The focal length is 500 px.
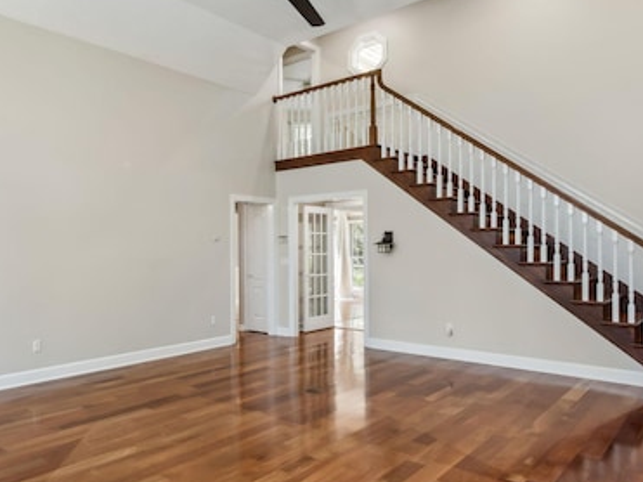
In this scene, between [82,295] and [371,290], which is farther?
[371,290]

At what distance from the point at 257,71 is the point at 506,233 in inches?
156

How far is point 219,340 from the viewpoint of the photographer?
22.4 ft

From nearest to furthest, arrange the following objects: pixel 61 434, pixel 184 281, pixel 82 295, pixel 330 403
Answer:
1. pixel 61 434
2. pixel 330 403
3. pixel 82 295
4. pixel 184 281

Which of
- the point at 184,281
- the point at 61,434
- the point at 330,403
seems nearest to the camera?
the point at 61,434

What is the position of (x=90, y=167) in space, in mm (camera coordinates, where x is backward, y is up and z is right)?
(-5408, 832, -2616)

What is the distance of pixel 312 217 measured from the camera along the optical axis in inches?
324

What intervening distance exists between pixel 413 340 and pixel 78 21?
17.8 ft

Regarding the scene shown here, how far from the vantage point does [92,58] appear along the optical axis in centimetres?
541

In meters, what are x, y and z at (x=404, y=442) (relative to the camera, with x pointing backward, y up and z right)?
(-3.59, -1.42, 0.56)

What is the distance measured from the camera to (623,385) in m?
5.24

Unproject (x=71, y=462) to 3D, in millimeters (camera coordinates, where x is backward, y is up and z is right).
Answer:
(-3125, -1448, -1641)

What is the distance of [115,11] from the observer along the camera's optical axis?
5070 millimetres

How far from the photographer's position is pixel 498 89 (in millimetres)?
7010

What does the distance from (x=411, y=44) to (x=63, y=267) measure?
5947 millimetres

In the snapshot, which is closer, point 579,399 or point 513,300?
point 579,399

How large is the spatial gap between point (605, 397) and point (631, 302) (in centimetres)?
129

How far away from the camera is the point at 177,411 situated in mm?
4156

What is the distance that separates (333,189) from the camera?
7.35 m

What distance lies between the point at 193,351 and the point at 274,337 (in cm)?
149

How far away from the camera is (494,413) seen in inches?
169

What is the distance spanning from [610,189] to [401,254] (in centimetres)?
251

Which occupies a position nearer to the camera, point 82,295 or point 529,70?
point 82,295
